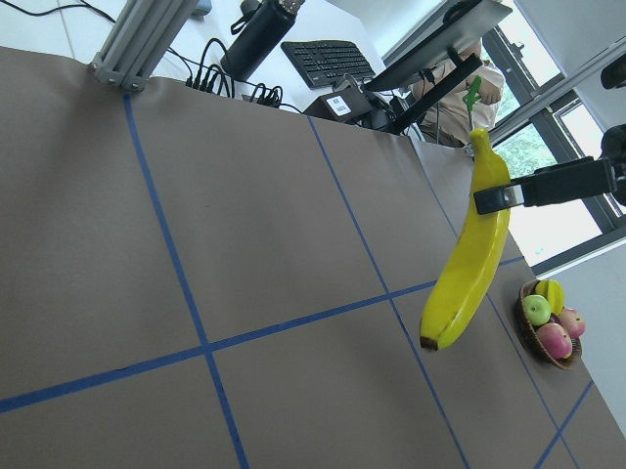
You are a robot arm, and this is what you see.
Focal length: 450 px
At what distance from the camera does pixel 45,338 appear? Use a full sentence. -> Relative to the camera, pixel 45,338 sits at a depth of 16 inches.
What's the camera depth reading for pixel 274,56? Use a full sentence. -> The distance from the camera to pixel 274,56 comes out to 46 inches.
Depth of pixel 202,16 from the viewer? Use a full sentence. -> The estimated depth of pixel 202,16 from the camera is 40 inches.
